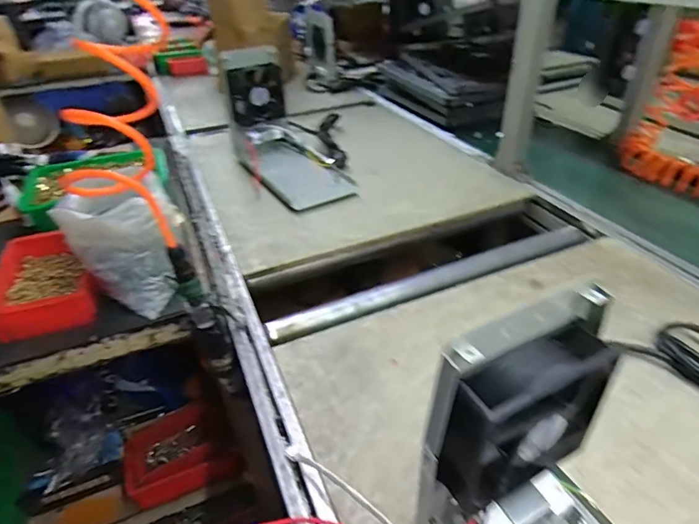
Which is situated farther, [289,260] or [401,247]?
[401,247]

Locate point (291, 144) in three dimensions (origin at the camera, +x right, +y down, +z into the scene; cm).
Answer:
(-14.6, -29.5, 113.1)

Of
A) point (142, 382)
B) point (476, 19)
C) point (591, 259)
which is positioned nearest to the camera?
point (591, 259)

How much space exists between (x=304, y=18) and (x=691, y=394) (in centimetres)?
184.9

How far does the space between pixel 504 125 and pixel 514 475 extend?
0.794 meters

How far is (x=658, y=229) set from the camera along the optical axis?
1054 millimetres

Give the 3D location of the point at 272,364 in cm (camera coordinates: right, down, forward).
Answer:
(-9.9, 13.2, 58.2)

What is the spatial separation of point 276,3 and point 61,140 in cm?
141.3

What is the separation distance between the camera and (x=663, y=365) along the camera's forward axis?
1.740 feet

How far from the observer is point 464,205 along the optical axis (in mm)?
921

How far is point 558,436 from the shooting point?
32.7 cm

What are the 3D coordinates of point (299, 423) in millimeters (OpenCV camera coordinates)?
(-57, 186, 520)

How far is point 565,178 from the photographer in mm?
1154

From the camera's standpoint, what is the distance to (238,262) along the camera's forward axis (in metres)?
0.777

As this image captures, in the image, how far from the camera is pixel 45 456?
2.867ft

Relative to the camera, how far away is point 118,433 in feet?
2.870

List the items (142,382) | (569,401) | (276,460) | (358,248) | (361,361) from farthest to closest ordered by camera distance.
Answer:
(142,382) → (358,248) → (361,361) → (276,460) → (569,401)

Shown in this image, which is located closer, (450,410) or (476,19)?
(450,410)

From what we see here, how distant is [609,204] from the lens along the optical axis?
112.4cm

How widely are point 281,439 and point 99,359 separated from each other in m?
0.306

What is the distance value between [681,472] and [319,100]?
1353 millimetres

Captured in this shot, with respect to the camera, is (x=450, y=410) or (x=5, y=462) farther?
(x=5, y=462)

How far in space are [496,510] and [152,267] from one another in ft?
1.756
